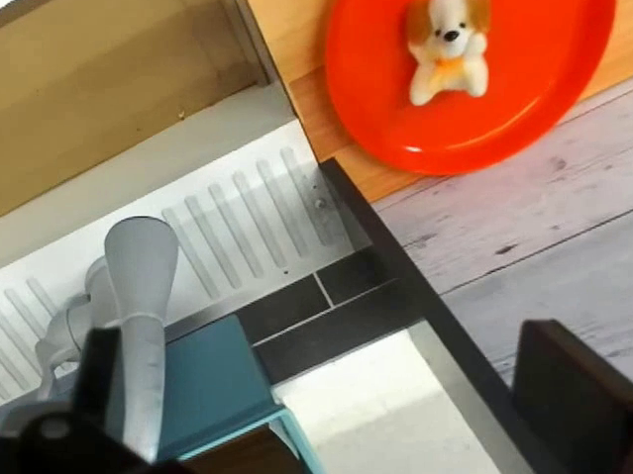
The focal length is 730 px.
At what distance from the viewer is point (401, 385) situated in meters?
0.464

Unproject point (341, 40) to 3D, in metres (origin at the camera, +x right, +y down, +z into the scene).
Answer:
(0.013, -0.118, 0.449)

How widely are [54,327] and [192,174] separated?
0.135 meters

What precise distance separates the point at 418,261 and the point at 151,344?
202 millimetres

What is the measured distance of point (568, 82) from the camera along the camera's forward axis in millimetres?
496

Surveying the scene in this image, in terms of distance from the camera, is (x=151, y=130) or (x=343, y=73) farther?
(x=151, y=130)

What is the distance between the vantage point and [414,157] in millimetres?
496

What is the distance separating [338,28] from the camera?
0.445 meters

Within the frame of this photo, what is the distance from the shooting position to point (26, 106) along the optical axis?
522 millimetres

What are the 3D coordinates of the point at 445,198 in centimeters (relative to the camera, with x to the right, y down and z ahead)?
(8.2, -2.5, 49.4)

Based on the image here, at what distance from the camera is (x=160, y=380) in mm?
297

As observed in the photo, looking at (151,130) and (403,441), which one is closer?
(403,441)

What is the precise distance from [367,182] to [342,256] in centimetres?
5.7

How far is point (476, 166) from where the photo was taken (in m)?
0.498

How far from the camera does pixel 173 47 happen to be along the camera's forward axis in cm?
53.0

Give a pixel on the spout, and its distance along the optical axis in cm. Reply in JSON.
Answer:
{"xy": [143, 325], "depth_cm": 30.4}

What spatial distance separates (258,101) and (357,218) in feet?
0.479

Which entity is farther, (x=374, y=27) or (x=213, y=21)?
(x=213, y=21)
